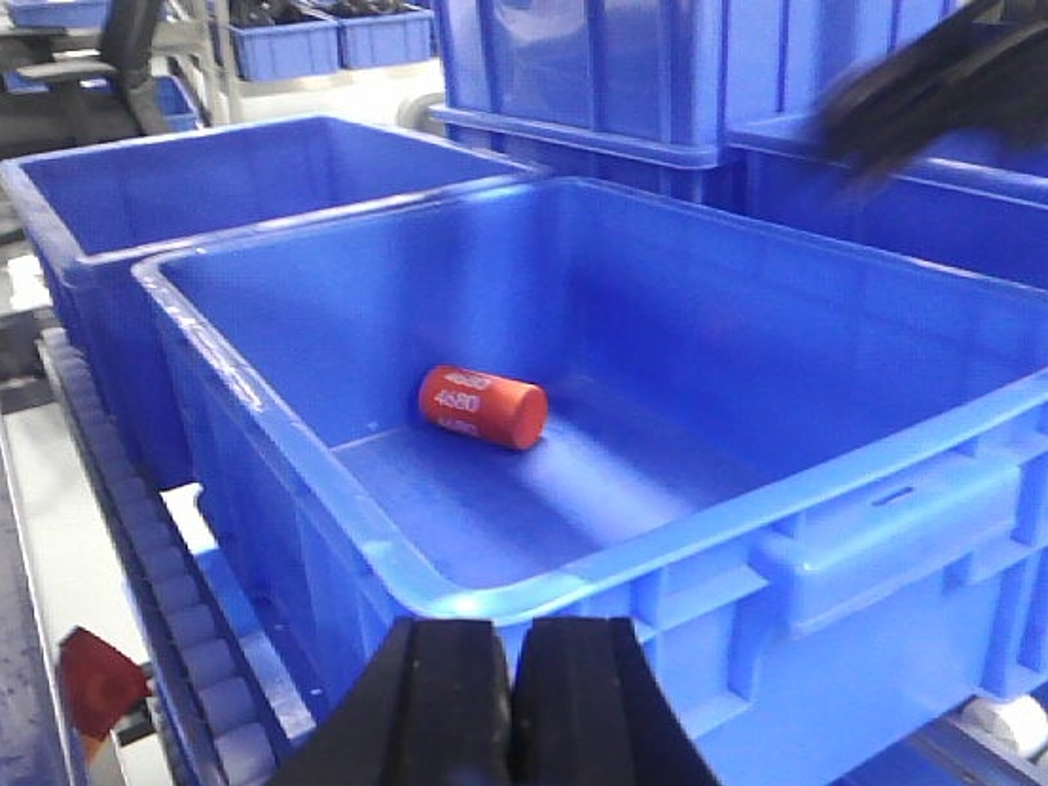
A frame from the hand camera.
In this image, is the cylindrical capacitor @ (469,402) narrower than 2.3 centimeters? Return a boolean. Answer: False
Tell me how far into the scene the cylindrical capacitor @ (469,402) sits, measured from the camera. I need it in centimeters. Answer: It's roughly 63.9 centimeters from the lens.
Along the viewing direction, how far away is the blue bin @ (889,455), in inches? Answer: Close to 11.7 inches.
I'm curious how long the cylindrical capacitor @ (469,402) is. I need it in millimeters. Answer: I'd put the cylindrical capacitor @ (469,402) at 92 millimeters.
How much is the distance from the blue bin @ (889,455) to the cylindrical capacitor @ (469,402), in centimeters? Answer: Roughly 37.1 centimeters.
